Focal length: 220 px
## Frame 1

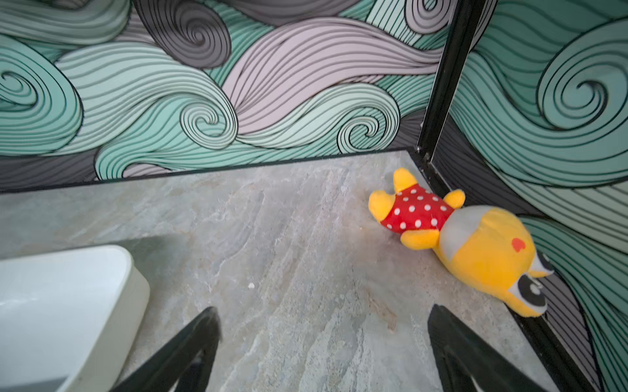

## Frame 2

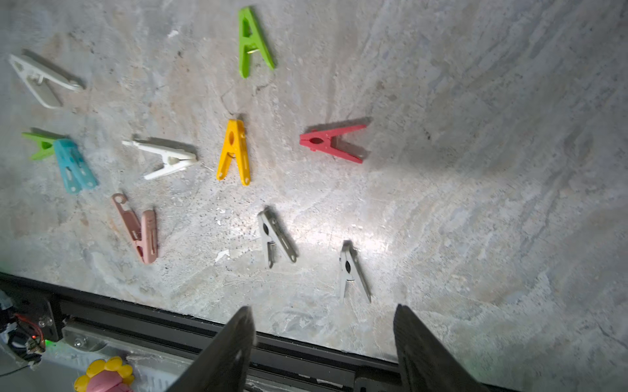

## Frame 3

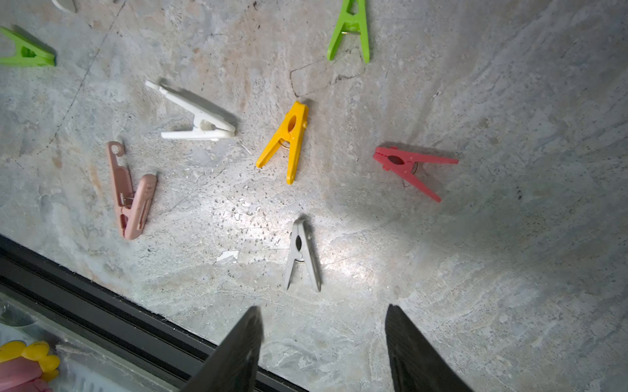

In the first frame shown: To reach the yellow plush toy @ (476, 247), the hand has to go right.
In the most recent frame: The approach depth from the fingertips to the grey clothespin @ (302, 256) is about 8 cm.
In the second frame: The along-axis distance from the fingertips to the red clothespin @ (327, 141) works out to 12 cm.
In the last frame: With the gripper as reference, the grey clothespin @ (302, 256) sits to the left.
